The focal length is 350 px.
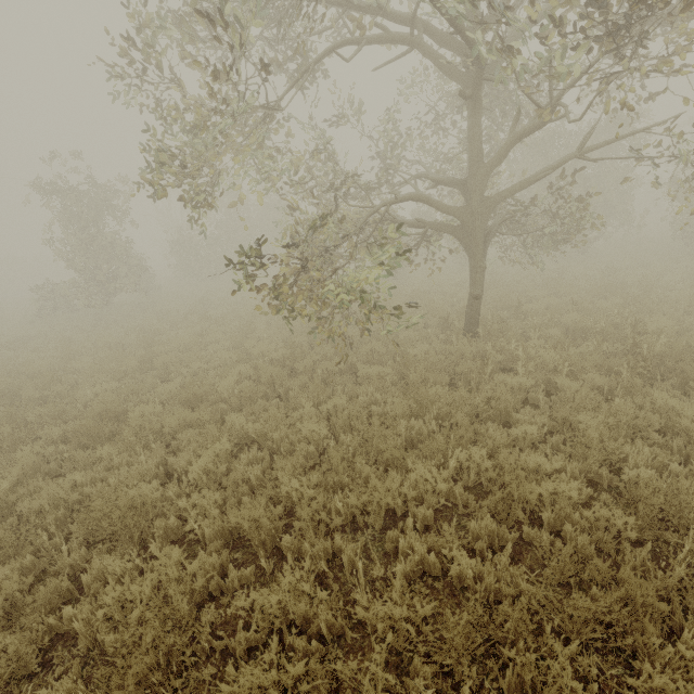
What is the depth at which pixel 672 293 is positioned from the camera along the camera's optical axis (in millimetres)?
10391

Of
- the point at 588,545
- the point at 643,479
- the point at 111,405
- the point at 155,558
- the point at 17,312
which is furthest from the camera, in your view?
the point at 17,312

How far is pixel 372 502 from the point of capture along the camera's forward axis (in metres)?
4.23

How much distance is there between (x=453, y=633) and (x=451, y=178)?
29.2ft

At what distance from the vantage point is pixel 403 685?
2.92 metres

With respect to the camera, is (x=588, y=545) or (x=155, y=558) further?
(x=155, y=558)

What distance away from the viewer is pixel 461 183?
835cm

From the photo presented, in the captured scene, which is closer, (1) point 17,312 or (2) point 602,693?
(2) point 602,693

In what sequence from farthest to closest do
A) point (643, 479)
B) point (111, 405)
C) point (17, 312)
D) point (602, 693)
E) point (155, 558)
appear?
point (17, 312), point (111, 405), point (155, 558), point (643, 479), point (602, 693)

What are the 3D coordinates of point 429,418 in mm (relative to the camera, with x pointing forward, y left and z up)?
(6105, -1460, -1250)

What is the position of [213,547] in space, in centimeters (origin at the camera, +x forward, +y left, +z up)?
(412, 159, -237)

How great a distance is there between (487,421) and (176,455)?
563cm

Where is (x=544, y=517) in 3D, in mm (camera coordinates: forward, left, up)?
(3988, -2275, -1963)

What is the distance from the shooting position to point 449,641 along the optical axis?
3062mm

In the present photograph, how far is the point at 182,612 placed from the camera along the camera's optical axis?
120 inches

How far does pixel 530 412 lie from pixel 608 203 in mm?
17652

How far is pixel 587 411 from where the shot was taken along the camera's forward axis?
18.7 ft

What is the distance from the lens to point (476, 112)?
729cm

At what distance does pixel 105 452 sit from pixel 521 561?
639 centimetres

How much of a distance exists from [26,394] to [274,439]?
7.30 meters

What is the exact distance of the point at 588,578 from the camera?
3520 mm

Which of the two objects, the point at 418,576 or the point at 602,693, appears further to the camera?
the point at 418,576

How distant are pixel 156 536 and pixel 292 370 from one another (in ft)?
16.5
